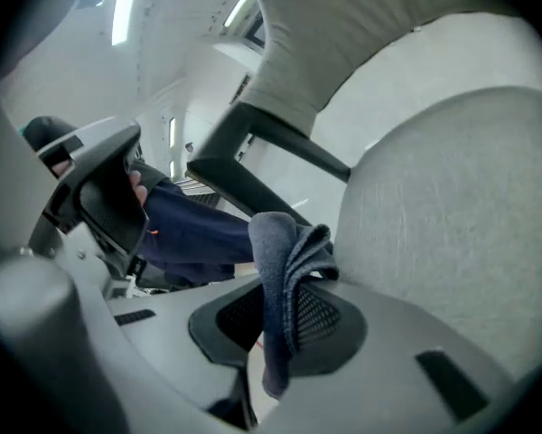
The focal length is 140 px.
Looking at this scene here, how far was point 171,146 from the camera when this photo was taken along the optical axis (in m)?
3.523

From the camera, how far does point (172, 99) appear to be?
250.5cm

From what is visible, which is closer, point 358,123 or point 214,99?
point 358,123

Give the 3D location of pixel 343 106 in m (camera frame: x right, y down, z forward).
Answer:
(0.757, -1.165, 1.046)

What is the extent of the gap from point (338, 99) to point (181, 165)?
6480mm

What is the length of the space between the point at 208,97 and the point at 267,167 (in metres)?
2.660

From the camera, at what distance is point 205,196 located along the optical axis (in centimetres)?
429.3

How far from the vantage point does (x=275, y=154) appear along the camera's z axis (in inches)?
79.33

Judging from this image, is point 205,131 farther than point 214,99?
Yes

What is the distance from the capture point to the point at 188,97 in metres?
2.485

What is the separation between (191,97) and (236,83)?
4.563 feet

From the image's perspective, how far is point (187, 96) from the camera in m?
2.463

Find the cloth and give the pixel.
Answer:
(278, 252)

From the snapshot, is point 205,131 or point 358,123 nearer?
point 358,123

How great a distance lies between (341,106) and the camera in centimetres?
107.5

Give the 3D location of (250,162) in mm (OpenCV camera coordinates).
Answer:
(-429, -1124, 2652)

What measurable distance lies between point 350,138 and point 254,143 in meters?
2.534

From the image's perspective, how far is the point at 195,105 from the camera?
2702 mm
